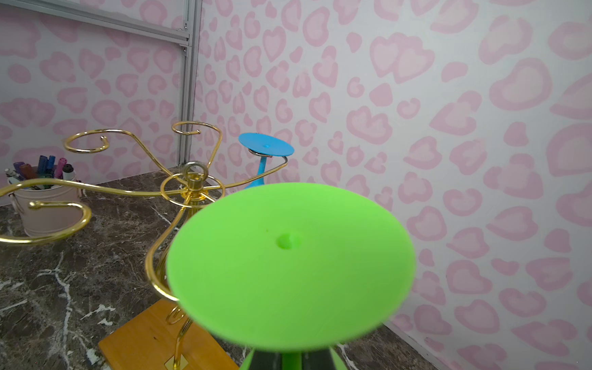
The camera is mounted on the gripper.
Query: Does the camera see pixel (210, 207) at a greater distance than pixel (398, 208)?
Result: no
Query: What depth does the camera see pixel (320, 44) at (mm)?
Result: 519
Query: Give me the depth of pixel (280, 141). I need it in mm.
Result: 325
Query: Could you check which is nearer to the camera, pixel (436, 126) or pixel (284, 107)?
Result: pixel (436, 126)
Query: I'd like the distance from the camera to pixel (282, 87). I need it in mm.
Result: 594
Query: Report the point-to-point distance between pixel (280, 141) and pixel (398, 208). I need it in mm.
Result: 328
